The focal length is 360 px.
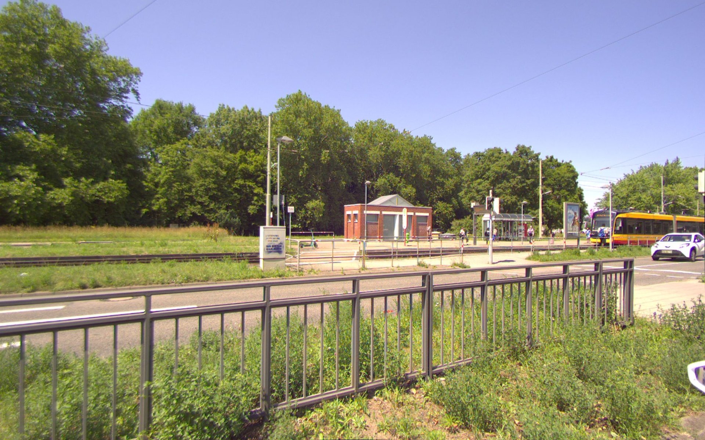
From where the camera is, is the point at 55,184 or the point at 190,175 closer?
the point at 55,184

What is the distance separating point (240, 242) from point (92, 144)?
89.4ft

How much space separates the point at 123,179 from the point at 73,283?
39052 millimetres

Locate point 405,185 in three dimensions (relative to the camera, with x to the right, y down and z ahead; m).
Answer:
(9.48, -6.84, 68.60)

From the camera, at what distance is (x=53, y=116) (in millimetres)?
35924

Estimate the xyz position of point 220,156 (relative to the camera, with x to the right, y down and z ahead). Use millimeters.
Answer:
(-19194, -9088, 51436)

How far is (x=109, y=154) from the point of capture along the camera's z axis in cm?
4029

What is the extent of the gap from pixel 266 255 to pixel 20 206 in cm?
3167

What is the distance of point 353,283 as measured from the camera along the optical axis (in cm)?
969

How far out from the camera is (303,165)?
52.9 meters

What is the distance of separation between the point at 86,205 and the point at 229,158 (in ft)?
60.9

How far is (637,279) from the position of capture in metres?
10.7

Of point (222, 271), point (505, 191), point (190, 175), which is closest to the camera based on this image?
point (222, 271)

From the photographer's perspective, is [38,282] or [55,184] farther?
[55,184]

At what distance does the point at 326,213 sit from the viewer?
59456 millimetres

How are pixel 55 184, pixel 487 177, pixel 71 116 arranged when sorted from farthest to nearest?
pixel 487 177
pixel 71 116
pixel 55 184

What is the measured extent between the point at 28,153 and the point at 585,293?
4427 cm

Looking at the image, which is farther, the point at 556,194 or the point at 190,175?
the point at 556,194

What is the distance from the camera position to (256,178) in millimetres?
51992

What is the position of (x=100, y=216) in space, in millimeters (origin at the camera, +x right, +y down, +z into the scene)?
(-31101, -751, 44119)

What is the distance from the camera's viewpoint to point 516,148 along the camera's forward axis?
2418 inches

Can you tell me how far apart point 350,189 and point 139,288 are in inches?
2590

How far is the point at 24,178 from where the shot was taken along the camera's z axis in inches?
1212
